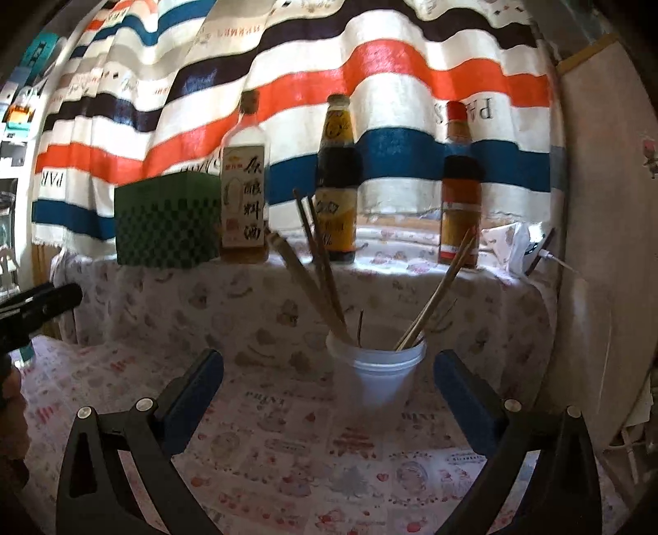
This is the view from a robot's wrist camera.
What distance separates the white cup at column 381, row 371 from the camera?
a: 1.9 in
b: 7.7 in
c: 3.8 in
b: 7.7 in
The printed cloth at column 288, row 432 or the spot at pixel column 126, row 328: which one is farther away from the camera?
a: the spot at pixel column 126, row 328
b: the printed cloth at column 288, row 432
a: the spot at pixel column 126, row 328
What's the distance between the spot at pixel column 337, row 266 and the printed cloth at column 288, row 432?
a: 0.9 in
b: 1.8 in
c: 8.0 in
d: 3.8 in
c: 8.0 in
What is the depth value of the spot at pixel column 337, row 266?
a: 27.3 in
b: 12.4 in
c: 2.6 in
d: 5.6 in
b: 12.4 in
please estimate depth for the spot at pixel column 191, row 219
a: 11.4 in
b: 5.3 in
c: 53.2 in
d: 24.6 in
a: 11.4 in
